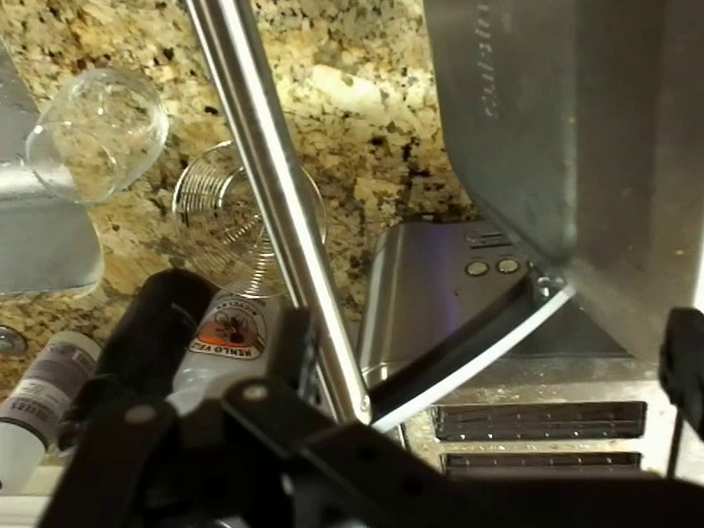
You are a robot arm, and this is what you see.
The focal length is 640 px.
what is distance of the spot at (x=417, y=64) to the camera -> 19.6 inches
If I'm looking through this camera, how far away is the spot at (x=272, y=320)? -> 24.7 inches
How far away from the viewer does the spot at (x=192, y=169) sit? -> 23.0 inches
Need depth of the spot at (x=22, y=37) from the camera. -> 21.0 inches
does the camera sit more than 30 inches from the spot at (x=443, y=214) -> nope
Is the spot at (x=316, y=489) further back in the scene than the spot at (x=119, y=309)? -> nope
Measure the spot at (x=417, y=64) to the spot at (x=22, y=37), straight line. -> 12.6 inches
